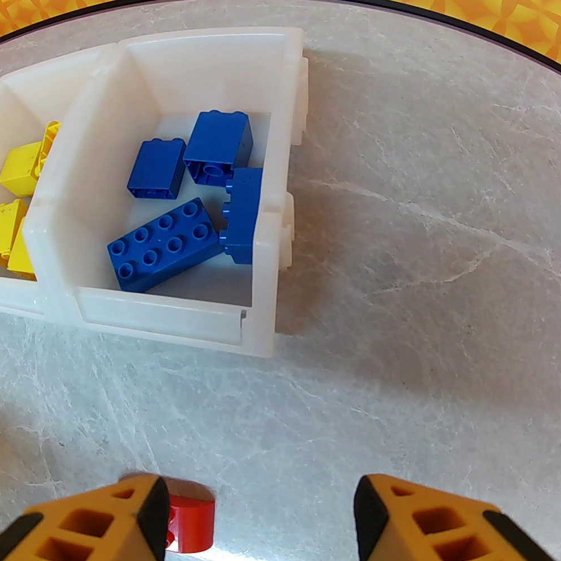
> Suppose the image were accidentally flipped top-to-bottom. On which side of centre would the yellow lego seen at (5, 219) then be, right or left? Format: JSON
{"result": "left"}
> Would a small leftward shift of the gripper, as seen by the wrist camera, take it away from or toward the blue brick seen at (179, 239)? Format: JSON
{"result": "toward"}
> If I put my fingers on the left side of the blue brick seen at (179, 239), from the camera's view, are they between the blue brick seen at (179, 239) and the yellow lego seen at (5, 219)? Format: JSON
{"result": "yes"}
